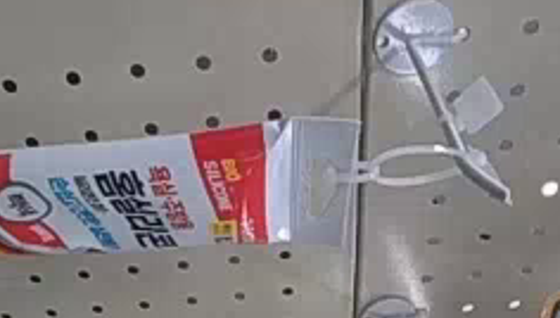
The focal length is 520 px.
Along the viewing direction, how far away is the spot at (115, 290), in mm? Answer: about 291 millimeters
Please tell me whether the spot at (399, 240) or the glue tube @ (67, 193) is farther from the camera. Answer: the spot at (399, 240)
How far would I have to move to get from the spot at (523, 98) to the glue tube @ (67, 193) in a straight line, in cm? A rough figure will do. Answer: about 21 centimeters
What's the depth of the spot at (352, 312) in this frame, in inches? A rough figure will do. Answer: about 13 inches
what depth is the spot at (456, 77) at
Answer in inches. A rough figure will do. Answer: about 9 inches
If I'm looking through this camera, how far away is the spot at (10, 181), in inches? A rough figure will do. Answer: about 5 inches
